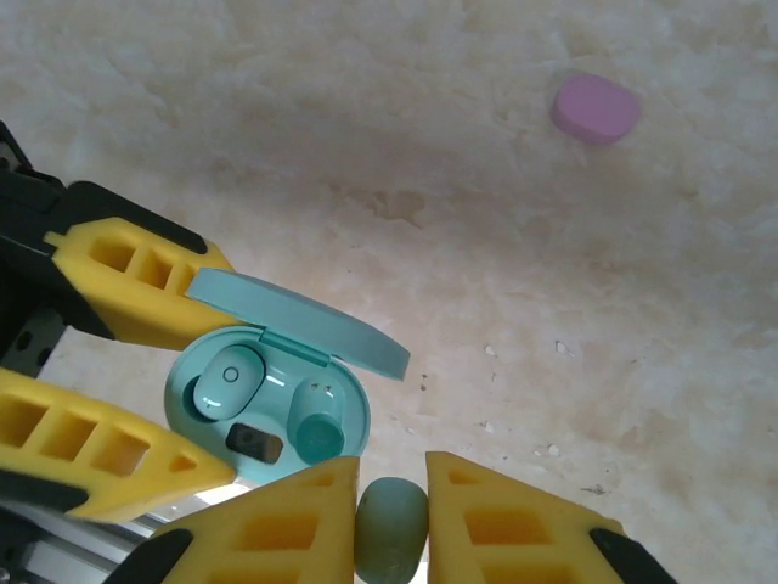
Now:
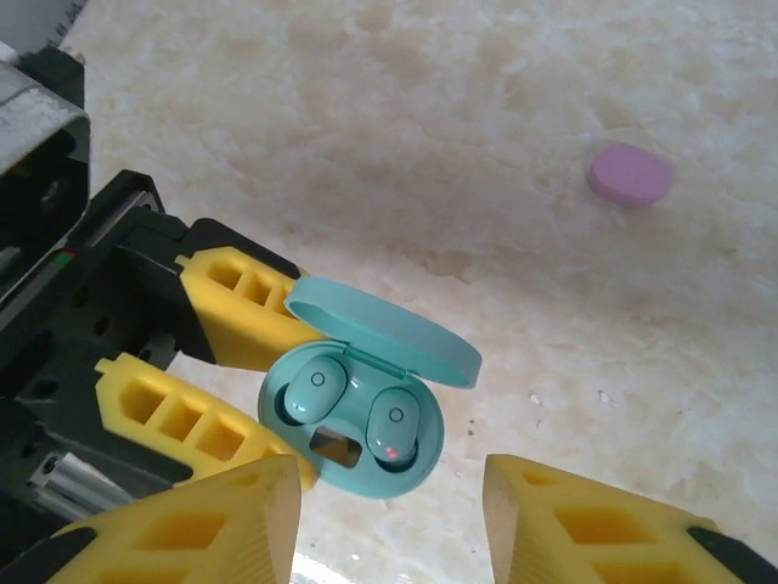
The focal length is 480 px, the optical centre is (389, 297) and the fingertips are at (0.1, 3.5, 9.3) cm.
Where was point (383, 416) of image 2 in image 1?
[304, 409]
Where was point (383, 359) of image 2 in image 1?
[304, 345]
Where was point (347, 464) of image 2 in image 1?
[267, 459]
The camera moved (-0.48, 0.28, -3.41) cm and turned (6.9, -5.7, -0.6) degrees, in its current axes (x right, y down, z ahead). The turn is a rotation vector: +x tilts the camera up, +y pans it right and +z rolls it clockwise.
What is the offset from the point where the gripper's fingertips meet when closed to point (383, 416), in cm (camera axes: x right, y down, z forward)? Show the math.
In image 1: (304, 409)
Lens distortion: small
Corrected for the turn = (304, 409) rotated by (-6.9, 5.7, 0.6) degrees = (349, 469)
Disparity in y = 469 - 416 = 53 px
Pixels from centre = 469 - 297 = 172 px
Depth = (focal length * move down - pixels from centre * move ahead) / disparity = (480 * 0.28 - 172 * (-3.41)) / 53 = (134.4 - (-586.52)) / 53 = 720.92 / 53 = 13.6 cm
Right of the camera = (x - centre x) * depth / focal length = (383 - 389) * 13.6 / 480 = -0.2 cm
Down from the camera = (y - centre y) * depth / focal length = (416 - 297) * 13.6 / 480 = 3.4 cm
Offset = (right, down, depth) - fingertips = (-0.2, 3.4, 13.6) - (0.1, 3.5, 9.3) = (-0.3, -0.1, 4.3) cm
Between the fingers? no
